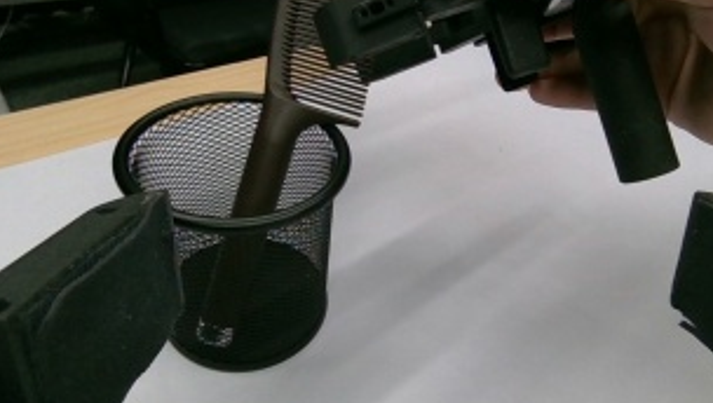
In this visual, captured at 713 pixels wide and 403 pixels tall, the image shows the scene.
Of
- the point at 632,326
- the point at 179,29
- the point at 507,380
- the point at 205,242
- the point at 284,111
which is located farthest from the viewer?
the point at 179,29

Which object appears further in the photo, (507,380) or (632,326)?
(632,326)

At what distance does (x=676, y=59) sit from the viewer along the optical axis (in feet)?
0.649

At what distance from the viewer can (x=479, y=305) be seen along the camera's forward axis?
0.282 meters

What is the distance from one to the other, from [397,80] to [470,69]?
0.287 ft

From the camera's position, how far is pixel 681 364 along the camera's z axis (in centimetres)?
26.3

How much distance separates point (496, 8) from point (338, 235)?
0.553ft

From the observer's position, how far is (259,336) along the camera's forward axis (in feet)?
0.744

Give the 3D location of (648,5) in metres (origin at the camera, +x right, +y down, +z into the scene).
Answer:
(0.120, -0.081, 0.201)

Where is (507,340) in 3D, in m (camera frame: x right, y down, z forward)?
(0.081, 0.075, 0.265)

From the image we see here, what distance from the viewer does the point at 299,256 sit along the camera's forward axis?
20.3 centimetres

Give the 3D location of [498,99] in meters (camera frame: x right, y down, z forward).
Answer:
(0.132, -0.095, 0.466)

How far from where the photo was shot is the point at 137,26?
3.197 feet

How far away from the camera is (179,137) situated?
23.0cm

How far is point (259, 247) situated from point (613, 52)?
154 mm

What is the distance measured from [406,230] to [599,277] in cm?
12.4

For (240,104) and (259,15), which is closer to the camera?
(240,104)

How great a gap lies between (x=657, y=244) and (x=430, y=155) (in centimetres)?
17.2

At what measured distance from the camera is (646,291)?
30.2cm

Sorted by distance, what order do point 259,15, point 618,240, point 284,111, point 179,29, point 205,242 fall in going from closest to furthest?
point 205,242, point 284,111, point 618,240, point 179,29, point 259,15

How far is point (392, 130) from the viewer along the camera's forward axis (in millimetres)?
409

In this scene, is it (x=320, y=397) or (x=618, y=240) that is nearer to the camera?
(x=320, y=397)

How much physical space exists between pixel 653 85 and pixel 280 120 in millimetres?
152
